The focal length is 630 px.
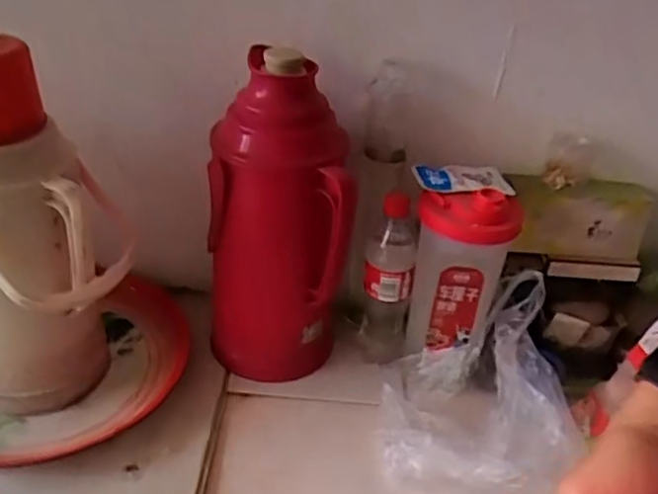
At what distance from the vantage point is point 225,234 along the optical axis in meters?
0.708

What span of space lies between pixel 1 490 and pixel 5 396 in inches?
4.66

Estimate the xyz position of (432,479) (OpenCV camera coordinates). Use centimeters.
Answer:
(11.3, 25.4, 68.9)

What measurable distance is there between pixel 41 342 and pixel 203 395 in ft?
0.638

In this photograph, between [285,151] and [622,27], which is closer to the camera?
[285,151]

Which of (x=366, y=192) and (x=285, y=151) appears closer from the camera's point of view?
(x=285, y=151)

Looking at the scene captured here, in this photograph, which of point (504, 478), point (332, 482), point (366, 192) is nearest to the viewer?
point (504, 478)

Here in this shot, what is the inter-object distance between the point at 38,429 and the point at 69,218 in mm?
254

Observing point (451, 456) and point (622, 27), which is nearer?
point (451, 456)

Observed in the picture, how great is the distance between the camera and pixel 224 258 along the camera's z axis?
72.7 cm

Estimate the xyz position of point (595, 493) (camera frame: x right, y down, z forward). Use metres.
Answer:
(0.135, 0.125, 0.320)

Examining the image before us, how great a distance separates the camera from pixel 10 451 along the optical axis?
0.666m

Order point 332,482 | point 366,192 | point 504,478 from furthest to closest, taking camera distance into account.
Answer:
point 366,192, point 332,482, point 504,478

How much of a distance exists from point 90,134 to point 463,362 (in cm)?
53.4

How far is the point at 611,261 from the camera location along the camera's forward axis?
804 mm

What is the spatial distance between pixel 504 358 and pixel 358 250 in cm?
25.3

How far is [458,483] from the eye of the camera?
68.8 centimetres

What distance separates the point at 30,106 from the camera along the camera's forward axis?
1.996ft

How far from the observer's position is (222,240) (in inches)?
28.07

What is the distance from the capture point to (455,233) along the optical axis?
0.674m

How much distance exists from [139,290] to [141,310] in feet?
0.092

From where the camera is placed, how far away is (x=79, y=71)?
0.718 metres

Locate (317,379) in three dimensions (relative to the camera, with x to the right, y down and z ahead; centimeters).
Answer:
(-1.4, 16.9, 80.4)
